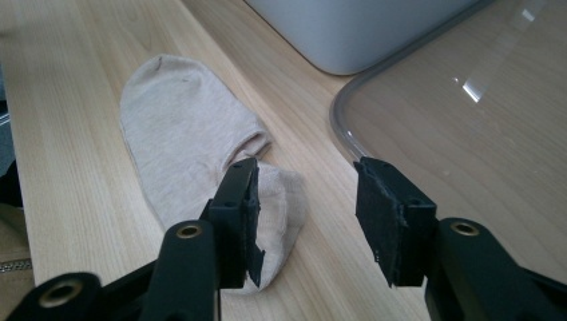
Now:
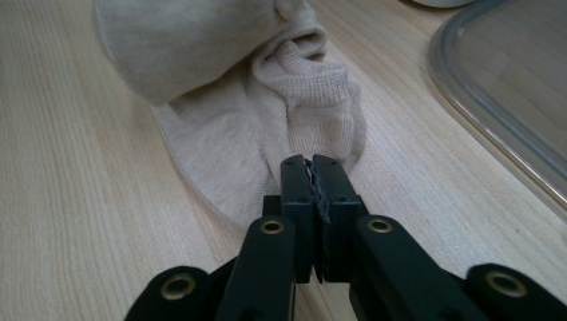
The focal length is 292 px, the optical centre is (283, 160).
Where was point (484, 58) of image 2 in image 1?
[370, 112]
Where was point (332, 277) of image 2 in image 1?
on the gripper
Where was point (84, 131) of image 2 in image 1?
[97, 176]
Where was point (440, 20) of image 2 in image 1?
[343, 83]
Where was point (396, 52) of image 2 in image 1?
[310, 110]
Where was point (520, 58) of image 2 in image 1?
[394, 111]
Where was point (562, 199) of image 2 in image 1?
hidden
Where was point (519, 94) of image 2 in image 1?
[389, 138]
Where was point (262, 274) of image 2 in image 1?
on the gripper
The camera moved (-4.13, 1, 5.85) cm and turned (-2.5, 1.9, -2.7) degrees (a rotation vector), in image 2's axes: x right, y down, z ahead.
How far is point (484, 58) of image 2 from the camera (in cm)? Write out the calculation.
Match in image 1: (370, 112)
Lens distortion: small
Without the rotation = (370, 112) rotated by (2.5, -1.9, 2.7) degrees = (363, 103)
Disparity in x = 363 − 484 = -121 px
Pixels from centre = 363 − 283 = 80 px
Depth = (focal length × move right − pixels from centre × move ahead) / disparity = (292 × (-4.13) − 80 × 5.85) / (-121) = (-1205.96 − 468) / (-121) = -1673.96 / (-121) = 13.8 cm
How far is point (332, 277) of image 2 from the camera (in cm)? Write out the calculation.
Match in image 1: it moves with the camera, so can't triangulate
Depth ≈ 7.1 cm
